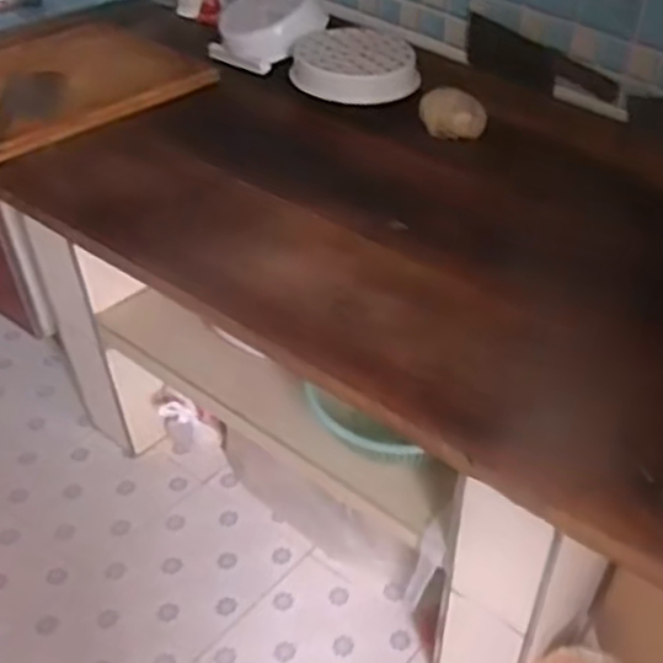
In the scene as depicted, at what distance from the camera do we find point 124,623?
1409 mm

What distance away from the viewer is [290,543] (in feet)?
5.010

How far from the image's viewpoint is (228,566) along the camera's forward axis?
1.496 m

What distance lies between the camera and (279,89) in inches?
55.92

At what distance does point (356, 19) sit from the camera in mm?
1569

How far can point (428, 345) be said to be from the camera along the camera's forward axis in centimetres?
88.9

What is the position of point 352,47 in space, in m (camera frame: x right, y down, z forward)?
(0.047, -0.446, 1.384)

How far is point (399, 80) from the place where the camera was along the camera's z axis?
52.86 inches

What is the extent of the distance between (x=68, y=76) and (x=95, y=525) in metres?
0.794

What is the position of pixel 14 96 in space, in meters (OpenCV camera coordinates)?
(-0.484, -0.353, 1.419)

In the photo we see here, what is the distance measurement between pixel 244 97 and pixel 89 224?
0.367m

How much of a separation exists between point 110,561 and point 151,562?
2.89 inches

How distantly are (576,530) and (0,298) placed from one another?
5.765ft

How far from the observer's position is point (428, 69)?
143.6cm

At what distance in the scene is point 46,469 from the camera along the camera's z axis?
1696 millimetres

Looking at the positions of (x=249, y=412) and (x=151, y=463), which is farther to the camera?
(x=151, y=463)

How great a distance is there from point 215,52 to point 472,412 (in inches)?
38.18

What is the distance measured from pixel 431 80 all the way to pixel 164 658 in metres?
1.084

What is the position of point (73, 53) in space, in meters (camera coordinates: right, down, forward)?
(-0.414, -0.446, 1.498)
